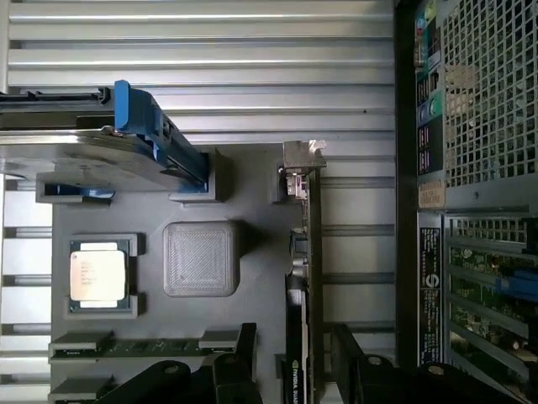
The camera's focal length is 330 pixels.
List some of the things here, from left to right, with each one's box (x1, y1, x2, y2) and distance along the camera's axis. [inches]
gray plastic tray: [51, 145, 302, 403], 10.3 in
computer processor chip: [70, 250, 126, 307], 9.6 in
gray square plastic block: [163, 221, 240, 297], 4.8 in

